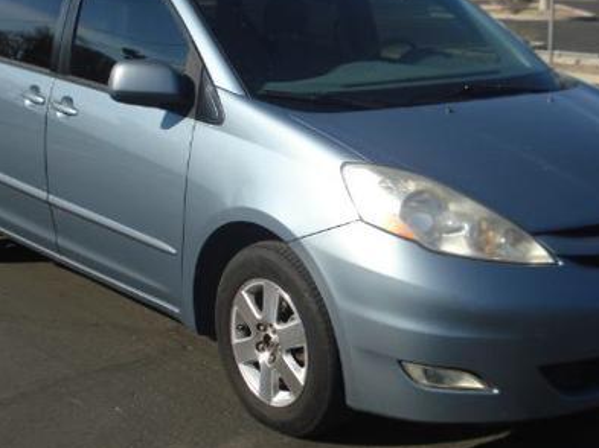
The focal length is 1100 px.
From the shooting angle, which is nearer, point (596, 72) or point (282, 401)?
point (282, 401)

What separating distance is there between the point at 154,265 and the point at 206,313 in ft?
1.06

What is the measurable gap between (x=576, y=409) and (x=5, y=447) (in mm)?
2033

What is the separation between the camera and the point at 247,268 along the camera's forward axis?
401cm

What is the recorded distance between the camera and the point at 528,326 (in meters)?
3.43

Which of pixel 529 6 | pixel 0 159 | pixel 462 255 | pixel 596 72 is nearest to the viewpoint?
pixel 462 255

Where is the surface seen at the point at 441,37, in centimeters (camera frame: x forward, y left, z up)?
(505, -66, 87)

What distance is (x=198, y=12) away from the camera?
14.9 ft

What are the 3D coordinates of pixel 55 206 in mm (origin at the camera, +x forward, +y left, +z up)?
(5176, 1138, 83)

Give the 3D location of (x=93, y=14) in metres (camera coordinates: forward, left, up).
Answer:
(5.09, 0.95, 0.97)

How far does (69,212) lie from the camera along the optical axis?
5072 mm

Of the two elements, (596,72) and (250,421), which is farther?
(596,72)

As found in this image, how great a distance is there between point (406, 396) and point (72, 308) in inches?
98.4

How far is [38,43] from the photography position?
17.8ft

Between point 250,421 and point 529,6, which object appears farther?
point 529,6

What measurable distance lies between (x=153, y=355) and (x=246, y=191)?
1.24 m

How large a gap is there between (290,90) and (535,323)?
4.74ft

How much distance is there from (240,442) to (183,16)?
68.9 inches

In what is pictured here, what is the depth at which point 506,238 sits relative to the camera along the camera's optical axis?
3511 millimetres

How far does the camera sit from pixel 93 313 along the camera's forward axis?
18.1ft

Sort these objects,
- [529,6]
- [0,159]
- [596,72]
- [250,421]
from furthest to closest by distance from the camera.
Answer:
[529,6] → [596,72] → [0,159] → [250,421]

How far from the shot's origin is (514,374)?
3.48 m

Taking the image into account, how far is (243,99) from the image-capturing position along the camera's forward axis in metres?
4.20
